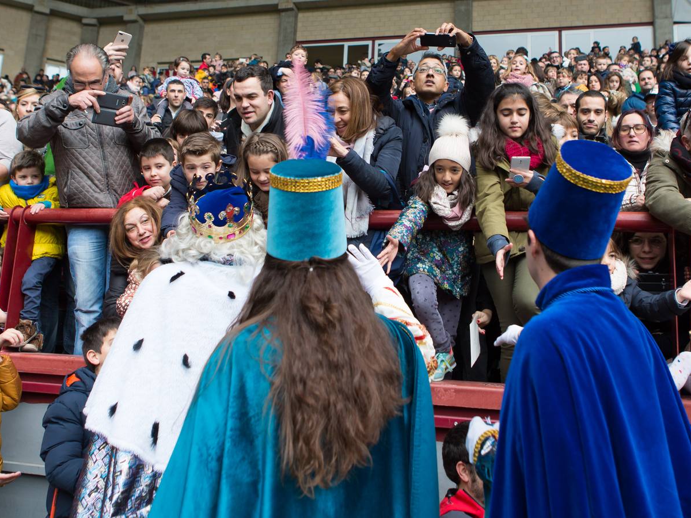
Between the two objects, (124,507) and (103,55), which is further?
(103,55)

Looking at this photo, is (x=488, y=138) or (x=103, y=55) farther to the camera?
(x=103, y=55)

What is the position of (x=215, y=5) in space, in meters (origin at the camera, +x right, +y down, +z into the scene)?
(-4.66, -9.10, 25.33)

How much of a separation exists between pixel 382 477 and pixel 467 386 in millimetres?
1514

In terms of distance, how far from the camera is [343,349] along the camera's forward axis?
2047 millimetres

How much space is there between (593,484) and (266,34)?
24861mm

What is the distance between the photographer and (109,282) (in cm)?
464

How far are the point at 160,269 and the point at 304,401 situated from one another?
1.09 m

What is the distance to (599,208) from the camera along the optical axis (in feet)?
6.52

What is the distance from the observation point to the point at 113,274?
4.54 meters

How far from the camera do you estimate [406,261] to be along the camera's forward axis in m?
4.22

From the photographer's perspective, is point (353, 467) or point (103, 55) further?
point (103, 55)

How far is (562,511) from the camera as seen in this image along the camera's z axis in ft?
5.68

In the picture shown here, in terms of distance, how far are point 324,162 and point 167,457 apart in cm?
126

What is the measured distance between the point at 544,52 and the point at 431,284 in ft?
61.3

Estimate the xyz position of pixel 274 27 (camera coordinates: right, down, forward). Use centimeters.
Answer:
(-247, -817, 2481)

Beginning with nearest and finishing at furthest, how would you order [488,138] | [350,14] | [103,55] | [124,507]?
[124,507] → [488,138] → [103,55] → [350,14]

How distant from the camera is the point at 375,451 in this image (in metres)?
2.16

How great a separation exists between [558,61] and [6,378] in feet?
46.8

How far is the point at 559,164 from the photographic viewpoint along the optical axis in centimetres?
202

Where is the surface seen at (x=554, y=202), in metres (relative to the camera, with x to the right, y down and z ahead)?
(0.61, -0.17, 2.03)

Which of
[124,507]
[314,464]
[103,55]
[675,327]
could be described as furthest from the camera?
[103,55]

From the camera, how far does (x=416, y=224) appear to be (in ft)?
13.2
